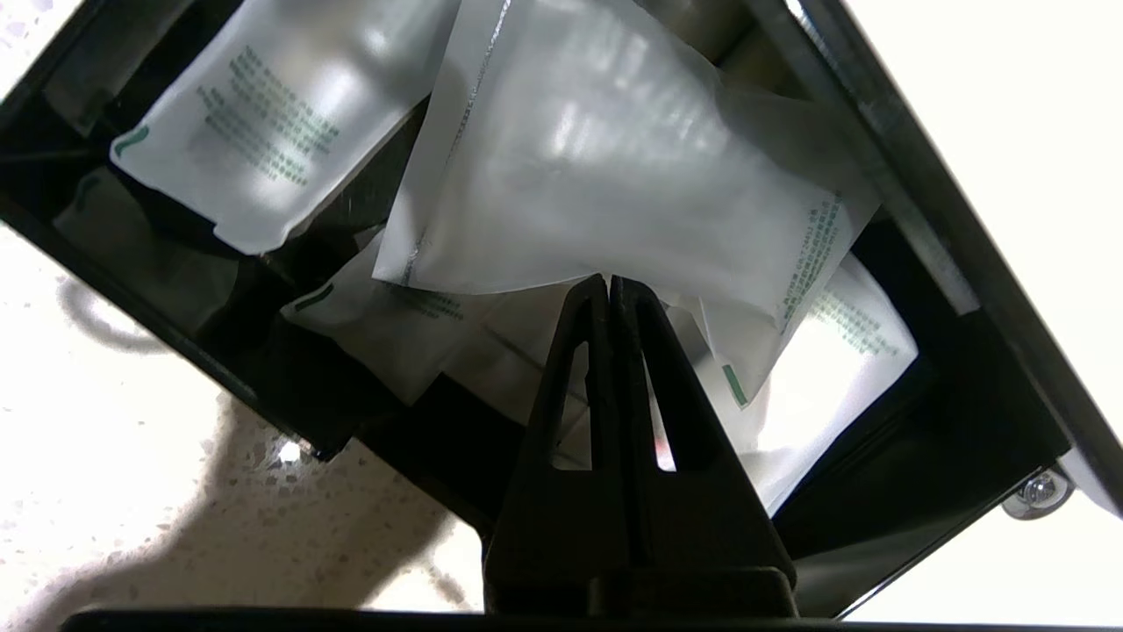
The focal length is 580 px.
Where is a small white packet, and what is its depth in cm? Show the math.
Pixel: (399, 327)
Endpoints: (340, 270), (455, 350)
Size in pixels = √((455 - 340)² + (350 - 270)²) = 140 px
Physical size ≈ 3.4 cm
Distance = focal length × physical size / size in pixels = 580 × 3.4 / 140 = 14.1 cm
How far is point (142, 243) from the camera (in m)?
0.11
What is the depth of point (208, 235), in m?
0.13
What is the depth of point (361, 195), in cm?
14.0
